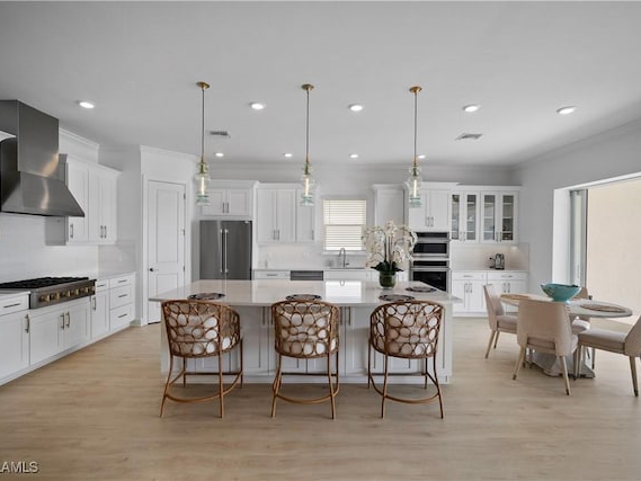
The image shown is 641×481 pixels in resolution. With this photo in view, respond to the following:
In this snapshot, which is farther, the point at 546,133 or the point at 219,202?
the point at 219,202

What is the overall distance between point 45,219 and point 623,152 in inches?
285

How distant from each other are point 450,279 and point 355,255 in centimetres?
173

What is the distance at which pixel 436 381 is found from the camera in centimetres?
269

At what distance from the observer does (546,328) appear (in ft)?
10.3

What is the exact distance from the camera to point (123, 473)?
2.02 meters

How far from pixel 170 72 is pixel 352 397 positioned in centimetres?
320

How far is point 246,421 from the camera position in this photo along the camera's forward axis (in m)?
2.57

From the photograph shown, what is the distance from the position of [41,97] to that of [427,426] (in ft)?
15.3

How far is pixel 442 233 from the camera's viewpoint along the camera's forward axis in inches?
235

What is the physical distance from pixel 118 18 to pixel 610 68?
3611mm

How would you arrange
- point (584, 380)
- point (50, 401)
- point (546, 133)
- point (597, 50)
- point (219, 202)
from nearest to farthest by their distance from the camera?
point (597, 50)
point (50, 401)
point (584, 380)
point (546, 133)
point (219, 202)

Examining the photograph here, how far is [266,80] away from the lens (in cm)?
291

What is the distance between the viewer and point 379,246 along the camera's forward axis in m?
3.43

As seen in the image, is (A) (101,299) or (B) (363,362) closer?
(B) (363,362)

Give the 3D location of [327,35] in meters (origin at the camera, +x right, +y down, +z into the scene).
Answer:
(0.05, -1.39, 2.24)

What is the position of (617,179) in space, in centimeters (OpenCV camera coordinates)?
(382, -78, 425)

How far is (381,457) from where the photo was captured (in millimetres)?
2169

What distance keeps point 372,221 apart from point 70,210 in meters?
4.62

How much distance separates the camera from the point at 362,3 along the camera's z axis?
6.38 feet

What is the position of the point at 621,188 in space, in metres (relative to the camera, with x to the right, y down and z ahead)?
(4.76, -0.82, 5.23)

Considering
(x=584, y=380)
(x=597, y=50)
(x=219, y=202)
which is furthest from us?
(x=219, y=202)

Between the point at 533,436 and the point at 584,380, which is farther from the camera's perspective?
the point at 584,380
